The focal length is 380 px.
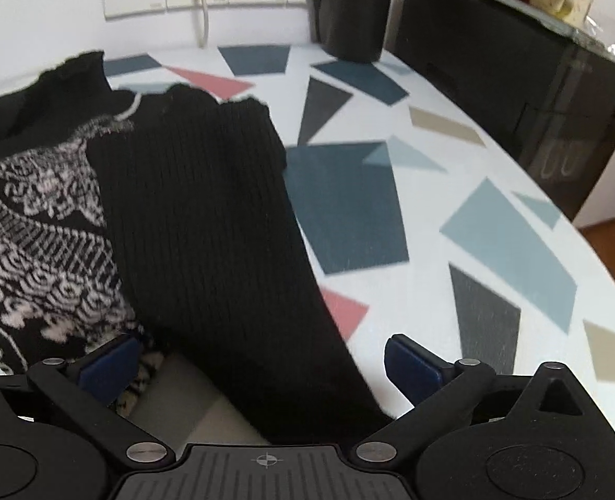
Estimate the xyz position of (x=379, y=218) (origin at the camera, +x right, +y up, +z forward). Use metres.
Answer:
(0.053, 0.023, 0.282)

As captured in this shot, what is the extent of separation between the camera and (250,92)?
1.301 feet

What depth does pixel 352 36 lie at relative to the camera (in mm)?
474

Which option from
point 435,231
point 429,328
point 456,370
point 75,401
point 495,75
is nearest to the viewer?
point 75,401

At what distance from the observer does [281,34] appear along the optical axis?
20.59 inches

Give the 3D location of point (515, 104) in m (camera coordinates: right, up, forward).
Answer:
(0.244, 0.164, 0.382)

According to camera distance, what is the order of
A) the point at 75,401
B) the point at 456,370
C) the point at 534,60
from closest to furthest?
the point at 75,401, the point at 456,370, the point at 534,60

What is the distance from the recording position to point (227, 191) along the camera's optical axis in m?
0.208

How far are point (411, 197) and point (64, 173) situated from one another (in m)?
0.263

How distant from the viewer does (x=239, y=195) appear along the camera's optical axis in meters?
0.206

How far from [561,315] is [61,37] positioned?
645mm

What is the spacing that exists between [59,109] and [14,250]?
8.34 inches

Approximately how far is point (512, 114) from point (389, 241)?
267mm

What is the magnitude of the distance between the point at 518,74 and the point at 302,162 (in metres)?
0.283

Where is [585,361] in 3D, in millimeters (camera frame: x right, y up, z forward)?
(198, -77, 215)

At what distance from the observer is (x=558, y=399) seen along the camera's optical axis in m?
0.074

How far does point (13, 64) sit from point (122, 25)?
17.4 cm

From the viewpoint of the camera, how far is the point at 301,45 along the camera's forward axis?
1.722 feet

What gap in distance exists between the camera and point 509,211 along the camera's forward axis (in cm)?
31.3

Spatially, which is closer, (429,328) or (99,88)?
(429,328)

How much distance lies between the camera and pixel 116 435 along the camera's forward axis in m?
0.058

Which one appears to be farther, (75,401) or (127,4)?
(127,4)

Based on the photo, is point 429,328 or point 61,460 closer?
point 61,460
